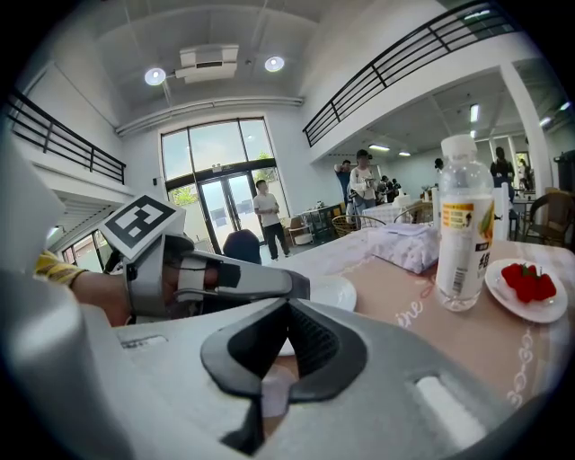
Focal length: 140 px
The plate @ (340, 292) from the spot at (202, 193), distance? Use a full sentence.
Between the plate @ (340, 292) and the spot at (202, 193), the distance is 429cm.
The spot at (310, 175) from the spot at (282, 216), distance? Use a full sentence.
Between the spot at (310, 175) and the spot at (282, 216), the distance is 158cm.
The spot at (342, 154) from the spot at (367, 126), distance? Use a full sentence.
Between the spot at (342, 154) and the spot at (367, 126), the distance is 182cm.
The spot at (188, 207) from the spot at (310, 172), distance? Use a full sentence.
Between the spot at (188, 207) and the spot at (310, 172), the distance is 385cm.
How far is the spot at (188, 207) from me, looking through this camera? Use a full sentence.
The z-distance from the camera to the spot at (188, 207) is 335cm.
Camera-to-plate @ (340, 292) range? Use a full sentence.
Looking through the camera, the plate @ (340, 292) is about 19cm away.
